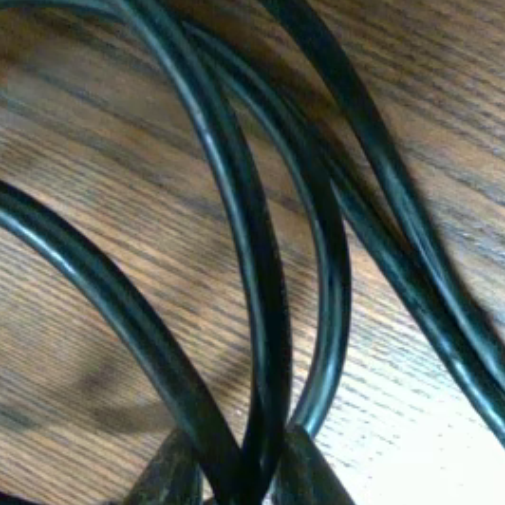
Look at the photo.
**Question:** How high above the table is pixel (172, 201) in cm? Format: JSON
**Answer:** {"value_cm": 0.0}

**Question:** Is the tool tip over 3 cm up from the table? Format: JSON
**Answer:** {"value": true}

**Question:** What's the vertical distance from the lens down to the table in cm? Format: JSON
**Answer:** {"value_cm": 12.6}

